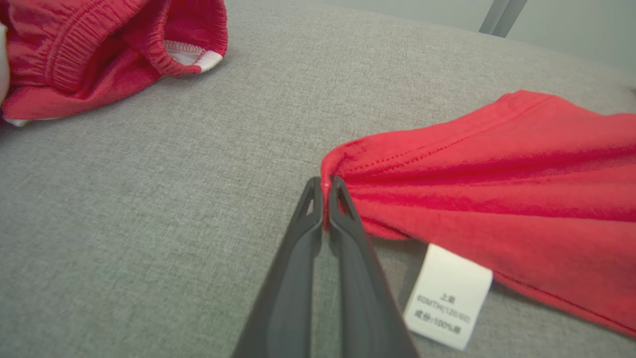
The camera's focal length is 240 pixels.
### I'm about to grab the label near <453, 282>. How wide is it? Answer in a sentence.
The label near <453, 282> measures 2.6 cm across.

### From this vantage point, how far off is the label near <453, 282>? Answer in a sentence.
The estimated depth of the label near <453, 282> from the camera is 9.8 cm.

